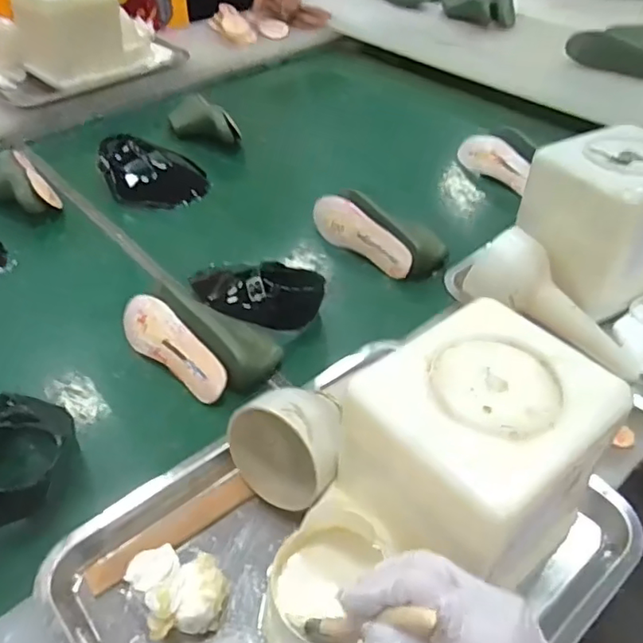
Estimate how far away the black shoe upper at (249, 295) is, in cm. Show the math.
Endpoints: (191, 277), (318, 310)
Real size ~ 15.5 cm
Size in pixels = sqrt((318 - 191)**2 + (310 - 277)**2) = 131 px
Focal length ~ 570 px
Depth = focal length * real size / size in pixels = 570 * 15.5 / 131 = 67.4 cm
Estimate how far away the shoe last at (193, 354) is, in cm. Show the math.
Endpoints: (132, 297), (252, 389)
Real size ~ 17.5 cm
Size in pixels = sqrt((252 - 132)**2 + (389 - 297)**2) = 151 px
Depth = focal length * real size / size in pixels = 570 * 17.5 / 151 = 66.1 cm
